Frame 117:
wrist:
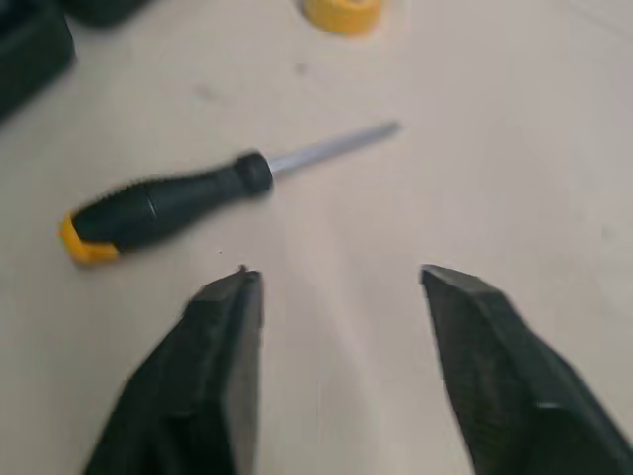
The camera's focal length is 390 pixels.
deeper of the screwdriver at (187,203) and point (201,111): point (201,111)
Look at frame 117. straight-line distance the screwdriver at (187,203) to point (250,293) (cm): 9.7
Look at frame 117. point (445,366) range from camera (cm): 8.8
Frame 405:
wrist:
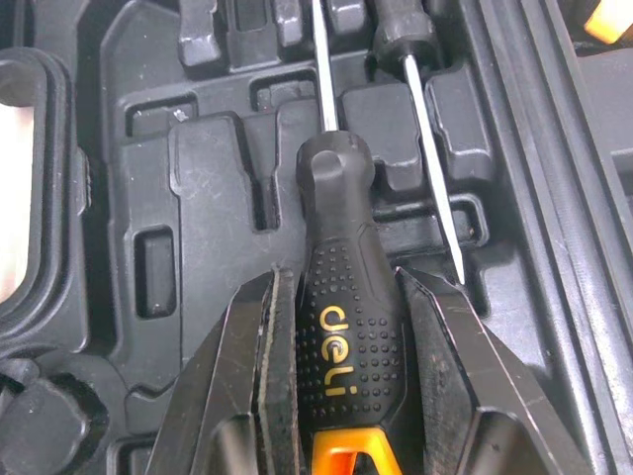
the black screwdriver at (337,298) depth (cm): 8.0
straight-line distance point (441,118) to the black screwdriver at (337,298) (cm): 7.0
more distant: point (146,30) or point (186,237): point (146,30)
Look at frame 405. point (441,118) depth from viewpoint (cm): 11.7
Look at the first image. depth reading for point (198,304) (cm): 7.4
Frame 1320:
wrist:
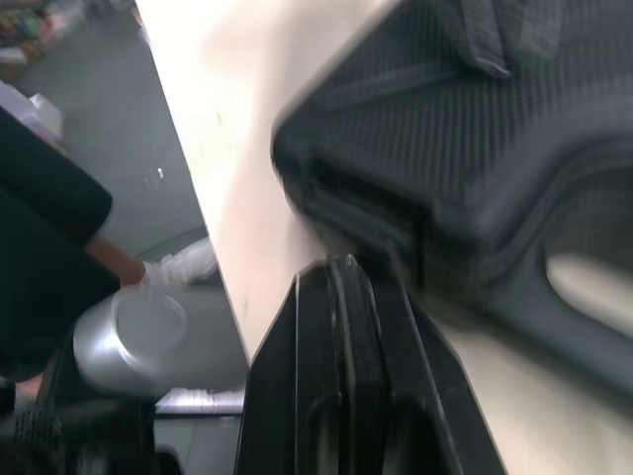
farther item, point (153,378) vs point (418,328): point (153,378)
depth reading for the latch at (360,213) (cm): 8.0
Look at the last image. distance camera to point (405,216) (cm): 7.3
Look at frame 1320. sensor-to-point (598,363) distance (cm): 6.8
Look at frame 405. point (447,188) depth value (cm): 12.0
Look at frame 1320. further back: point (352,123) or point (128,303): point (128,303)
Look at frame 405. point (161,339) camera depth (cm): 12.5
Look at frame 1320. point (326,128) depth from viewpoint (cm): 8.2
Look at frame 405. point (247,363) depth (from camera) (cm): 6.1
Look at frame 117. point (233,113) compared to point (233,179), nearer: point (233,179)
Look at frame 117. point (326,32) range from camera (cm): 23.9
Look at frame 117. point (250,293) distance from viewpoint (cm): 8.6
